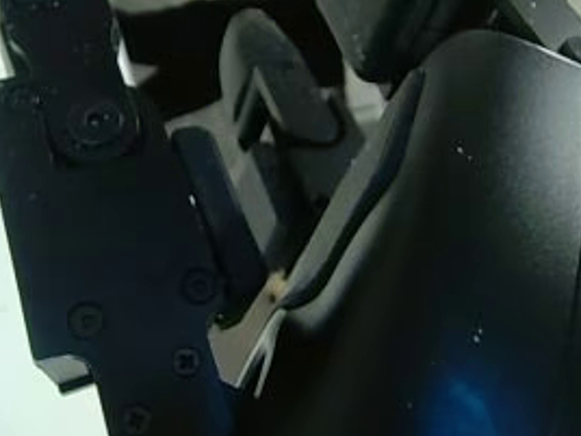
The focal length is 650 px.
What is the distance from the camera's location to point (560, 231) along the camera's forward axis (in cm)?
6.6

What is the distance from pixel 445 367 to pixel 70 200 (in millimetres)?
47

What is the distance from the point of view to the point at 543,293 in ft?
0.208

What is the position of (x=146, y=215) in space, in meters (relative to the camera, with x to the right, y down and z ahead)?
(-0.018, 0.000, 0.079)

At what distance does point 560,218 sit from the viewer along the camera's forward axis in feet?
0.220

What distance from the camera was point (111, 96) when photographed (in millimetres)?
82

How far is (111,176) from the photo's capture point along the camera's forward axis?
8.0cm

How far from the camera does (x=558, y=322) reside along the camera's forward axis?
6.3 centimetres

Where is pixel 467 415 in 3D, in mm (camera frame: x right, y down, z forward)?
(15, 17, 58)

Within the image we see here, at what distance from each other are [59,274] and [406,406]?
0.138 ft

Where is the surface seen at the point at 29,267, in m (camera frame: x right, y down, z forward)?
(-0.031, 0.006, 0.075)

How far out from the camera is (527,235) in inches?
2.57

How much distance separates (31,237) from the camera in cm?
7.6

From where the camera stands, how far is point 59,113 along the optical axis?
0.081 meters
